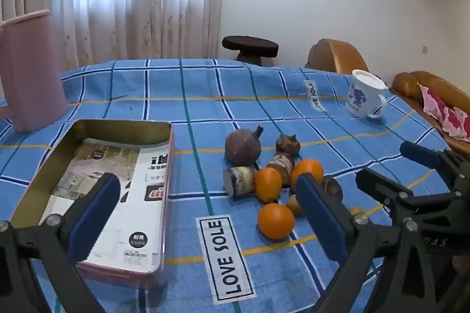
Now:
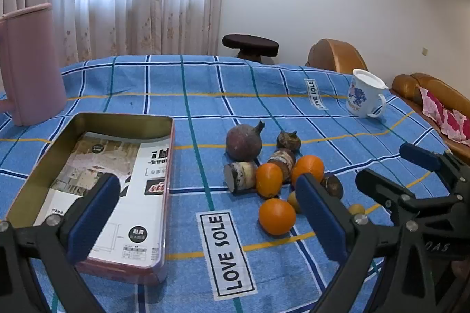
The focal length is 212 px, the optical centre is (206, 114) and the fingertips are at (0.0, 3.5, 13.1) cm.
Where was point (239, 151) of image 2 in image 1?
[238, 155]
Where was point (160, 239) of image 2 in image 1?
[160, 244]
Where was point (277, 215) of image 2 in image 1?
[276, 219]
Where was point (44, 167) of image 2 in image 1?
[45, 173]
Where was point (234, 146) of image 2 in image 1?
[233, 150]
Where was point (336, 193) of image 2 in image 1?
[336, 194]
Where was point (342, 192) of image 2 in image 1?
[342, 194]
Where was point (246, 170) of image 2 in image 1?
[245, 175]
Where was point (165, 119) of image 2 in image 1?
[165, 125]
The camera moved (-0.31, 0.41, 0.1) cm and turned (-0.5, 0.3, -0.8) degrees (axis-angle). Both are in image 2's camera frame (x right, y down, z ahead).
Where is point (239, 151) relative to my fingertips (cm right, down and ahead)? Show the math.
Match in image 1: (238, 155)
Lens distortion: small
Corrected for the turn = (238, 155) rotated by (0.5, -0.3, 0.8) degrees = (236, 153)
Parallax in x = 236 - 239 = -3 px, too small to triangulate
Depth by eye: about 26.0 cm
Right of the camera = (x - centre x) * depth / focal length = (239 - 206) * 26.0 / 212 = 4.0 cm
Down from the camera = (y - centre y) * depth / focal length = (151 - 114) * 26.0 / 212 = 4.5 cm
From the fingertips = (right, down, depth) - fingertips = (4.0, 4.5, 26.0) - (0.0, 3.5, 13.1) = (4.0, 1.0, 12.9) cm
Between the fingers? no
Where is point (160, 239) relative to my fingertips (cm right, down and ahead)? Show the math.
Match in image 1: (160, 244)
Lens distortion: too large to triangulate
Depth by eye: about 13.0 cm
Right of the camera: about -3.3 cm
Down from the camera: about 9.0 cm
From the fingertips = (right, down, depth) - fingertips = (-3.3, 9.0, 13.0) - (0.0, 3.5, 13.1) = (-3.3, 5.5, -0.1) cm
Between the fingers? no
